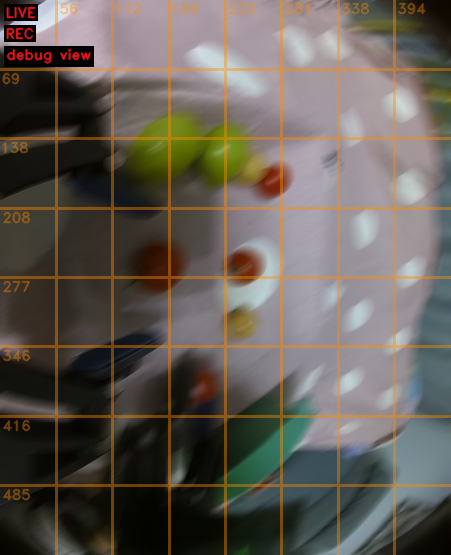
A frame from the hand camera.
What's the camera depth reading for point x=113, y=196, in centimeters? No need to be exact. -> 8
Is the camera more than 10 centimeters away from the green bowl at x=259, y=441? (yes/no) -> Yes
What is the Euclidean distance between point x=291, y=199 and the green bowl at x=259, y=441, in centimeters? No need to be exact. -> 24
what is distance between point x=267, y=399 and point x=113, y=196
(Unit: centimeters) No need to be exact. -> 26
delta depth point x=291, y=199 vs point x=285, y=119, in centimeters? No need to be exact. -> 5
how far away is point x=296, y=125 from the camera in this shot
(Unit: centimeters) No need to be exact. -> 15
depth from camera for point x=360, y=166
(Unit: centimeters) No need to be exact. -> 30
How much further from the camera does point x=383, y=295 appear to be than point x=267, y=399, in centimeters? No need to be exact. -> 16
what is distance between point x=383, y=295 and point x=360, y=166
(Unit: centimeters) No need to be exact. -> 29
